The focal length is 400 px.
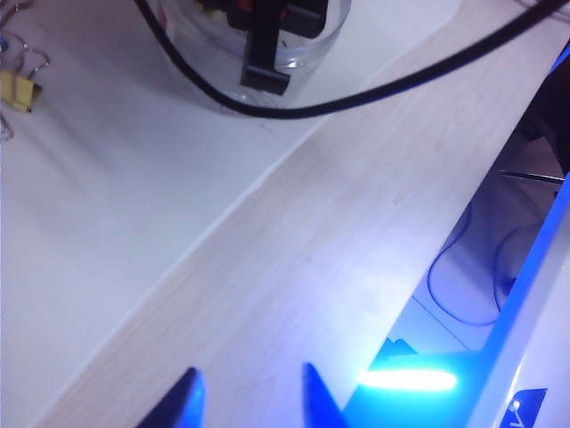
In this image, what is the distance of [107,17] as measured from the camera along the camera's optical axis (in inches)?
9.34

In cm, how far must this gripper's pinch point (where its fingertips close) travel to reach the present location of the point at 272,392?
20.2

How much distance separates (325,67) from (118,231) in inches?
6.95

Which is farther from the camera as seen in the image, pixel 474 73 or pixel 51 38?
pixel 474 73

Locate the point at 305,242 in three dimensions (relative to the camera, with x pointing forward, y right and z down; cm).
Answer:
(31.4, 1.0, 2.2)

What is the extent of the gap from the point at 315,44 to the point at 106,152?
0.12 meters

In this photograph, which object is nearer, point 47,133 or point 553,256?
point 47,133

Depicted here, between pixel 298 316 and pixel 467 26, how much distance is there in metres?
0.37

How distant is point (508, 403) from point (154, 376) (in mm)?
272

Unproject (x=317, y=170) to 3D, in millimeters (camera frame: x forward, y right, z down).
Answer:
(333, 21, -37)

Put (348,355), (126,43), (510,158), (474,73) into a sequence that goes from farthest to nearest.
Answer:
(510,158) > (474,73) > (348,355) > (126,43)

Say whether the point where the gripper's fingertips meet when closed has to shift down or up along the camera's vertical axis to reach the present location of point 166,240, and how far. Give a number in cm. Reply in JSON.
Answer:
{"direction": "up", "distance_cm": 2.4}

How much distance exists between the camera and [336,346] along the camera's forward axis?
0.994 ft

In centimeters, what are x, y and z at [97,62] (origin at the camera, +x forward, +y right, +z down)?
(23.0, -11.0, -8.6)

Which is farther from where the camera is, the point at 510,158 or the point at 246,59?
the point at 510,158

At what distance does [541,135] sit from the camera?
4.882ft

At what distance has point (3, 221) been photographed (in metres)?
0.20

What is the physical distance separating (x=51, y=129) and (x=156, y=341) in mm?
140

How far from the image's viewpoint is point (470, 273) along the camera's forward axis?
1294mm

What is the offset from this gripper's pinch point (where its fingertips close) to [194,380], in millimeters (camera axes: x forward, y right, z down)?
(-6, -12, -2)

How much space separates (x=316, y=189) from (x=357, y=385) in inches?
6.03

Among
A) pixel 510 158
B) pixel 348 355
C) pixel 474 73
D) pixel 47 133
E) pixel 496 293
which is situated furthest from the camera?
pixel 510 158

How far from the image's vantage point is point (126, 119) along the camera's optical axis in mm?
228

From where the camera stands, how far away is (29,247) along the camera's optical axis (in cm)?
19.8

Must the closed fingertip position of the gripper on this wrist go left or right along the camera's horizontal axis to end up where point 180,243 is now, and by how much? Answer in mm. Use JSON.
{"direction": "left", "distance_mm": 53}

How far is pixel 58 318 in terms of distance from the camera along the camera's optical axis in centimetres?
19.5

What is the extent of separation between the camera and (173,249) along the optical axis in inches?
8.70
